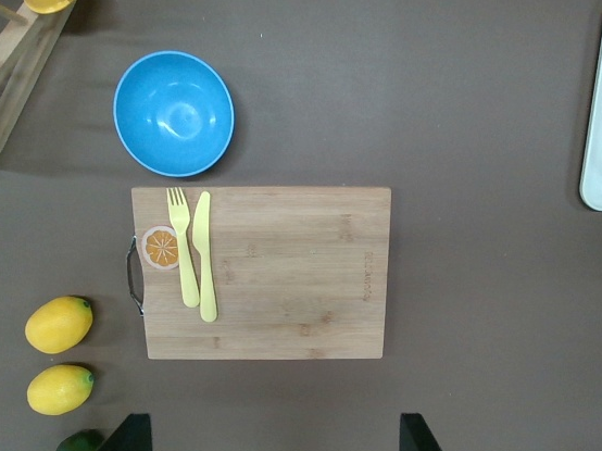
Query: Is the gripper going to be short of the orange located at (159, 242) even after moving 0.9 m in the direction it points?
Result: no
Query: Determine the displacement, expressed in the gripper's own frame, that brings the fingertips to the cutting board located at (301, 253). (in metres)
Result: 0.007 m right, then 0.040 m up, then 0.396 m forward
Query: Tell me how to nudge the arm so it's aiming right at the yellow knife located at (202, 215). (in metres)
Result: 0.120 m left, then 0.090 m up
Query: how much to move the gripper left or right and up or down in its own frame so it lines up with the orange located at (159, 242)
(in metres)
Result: 0.178 m left, then 0.055 m up
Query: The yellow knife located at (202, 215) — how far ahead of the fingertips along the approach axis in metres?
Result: 0.385 m
